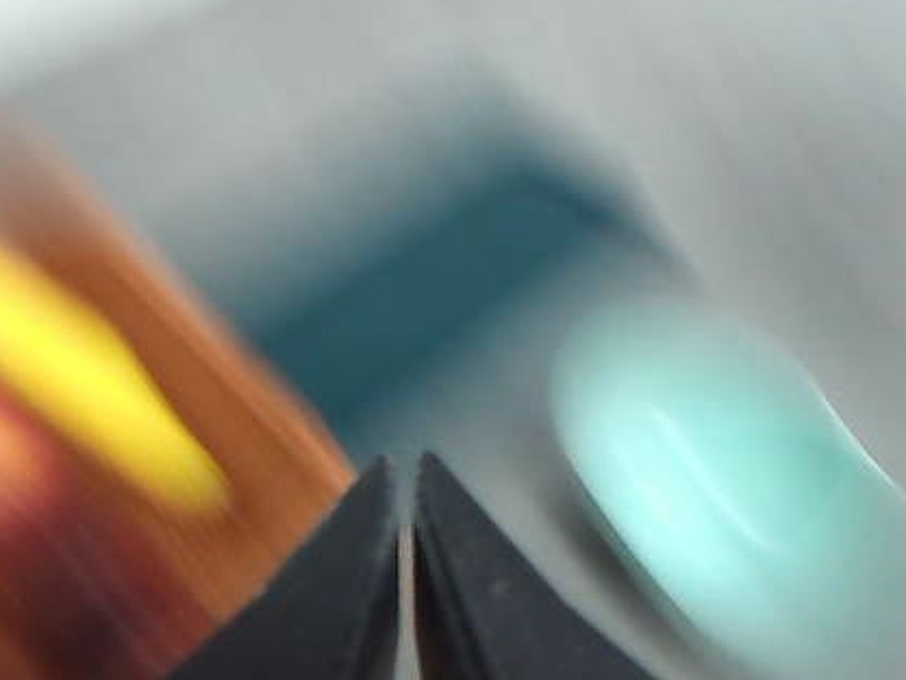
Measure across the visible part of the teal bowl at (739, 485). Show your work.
Real size ≈ 20.9 cm
Opposite edges: (586, 320), (885, 673)
Apparent size = sqrt((885 - 586)^2 + (673 - 320)^2) = 463 px
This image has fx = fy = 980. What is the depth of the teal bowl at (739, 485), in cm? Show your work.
Distance = focal length * real size / apparent size = 980 * 20.9 / 463 = 44.2 cm
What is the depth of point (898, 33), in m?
0.747
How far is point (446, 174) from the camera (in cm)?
61.3
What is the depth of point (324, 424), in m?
0.475
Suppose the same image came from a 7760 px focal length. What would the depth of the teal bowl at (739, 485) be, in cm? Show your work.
Distance = focal length * real size / apparent size = 7760 * 20.9 / 463 = 350.3 cm
